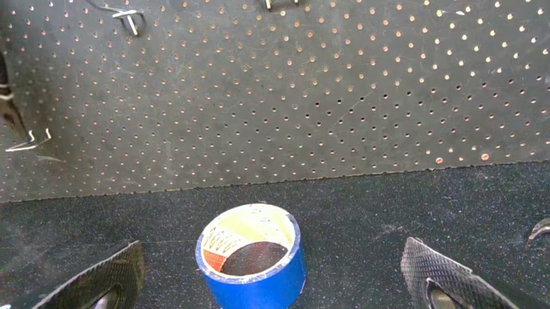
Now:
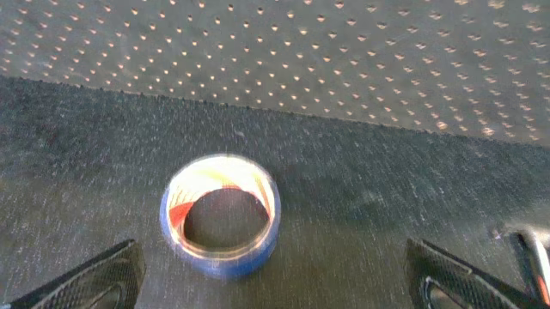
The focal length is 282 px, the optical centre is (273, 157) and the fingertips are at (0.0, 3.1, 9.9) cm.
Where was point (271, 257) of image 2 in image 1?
[304, 293]
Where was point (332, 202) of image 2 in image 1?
[353, 237]
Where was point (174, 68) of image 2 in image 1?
[205, 159]
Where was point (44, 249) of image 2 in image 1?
out of view
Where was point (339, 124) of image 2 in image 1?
[348, 179]
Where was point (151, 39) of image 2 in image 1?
[187, 139]
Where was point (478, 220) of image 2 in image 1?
[506, 228]
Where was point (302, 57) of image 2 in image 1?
[299, 127]
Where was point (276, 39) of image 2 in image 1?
[277, 118]
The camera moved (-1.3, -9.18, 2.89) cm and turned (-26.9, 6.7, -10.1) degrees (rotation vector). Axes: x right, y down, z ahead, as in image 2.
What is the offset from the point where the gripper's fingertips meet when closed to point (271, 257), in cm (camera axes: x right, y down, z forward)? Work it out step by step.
Match in image 1: (304, 293)
Lens distortion: small
With the camera's turn undone = (304, 293) rotated by (26.9, -6.7, 10.1) degrees = (258, 152)
Shift in y = 152 − 257 = -105 px
Pixels from centre = 152 − 157 = -5 px
Depth = (focal length × move down − pixels from centre × move ahead) ÷ shift = (282 × (-9.18) − (-5) × 2.89) ÷ (-105) = (-2588.76 − (-14.45)) ÷ (-105) = -2574.31 ÷ (-105) = 24.5 cm
Right of the camera = (x − centre x) × depth ÷ focal length = (271 − 273) × 24.5 ÷ 282 = -0.2 cm
Down from the camera = (y − centre y) × depth ÷ focal length = (257 − 157) × 24.5 ÷ 282 = 8.7 cm
From the fingertips = (right, down, depth) − fingertips = (-0.2, 8.7, 24.5) − (0.0, 3.1, 9.9) = (-0.2, 5.6, 14.6) cm
Between the fingers? no
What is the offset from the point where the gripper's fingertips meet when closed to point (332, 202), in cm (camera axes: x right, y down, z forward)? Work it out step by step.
Match in image 1: (353, 237)
Lens distortion: small
With the camera's turn undone = (353, 237) rotated by (26.9, -6.7, 10.1) degrees = (313, 111)
Shift in y = 111 − 202 = -91 px
Pixels from centre = 111 − 157 = -46 px
Depth = (focal length × move down − pixels from centre × move ahead) ÷ shift = (282 × (-9.18) − (-46) × 2.89) ÷ (-91) = (-2588.76 − (-132.94)) ÷ (-91) = -2455.82 ÷ (-91) = 27.0 cm
Right of the camera = (x − centre x) × depth ÷ focal length = (332 − 273) × 27.0 ÷ 282 = 5.6 cm
Down from the camera = (y − centre y) × depth ÷ focal length = (202 − 157) × 27.0 ÷ 282 = 4.3 cm
From the fingertips = (right, down, depth) − fingertips = (5.6, 4.3, 27.0) − (0.0, 3.1, 9.9) = (5.6, 1.2, 17.1) cm
Between the fingers? no
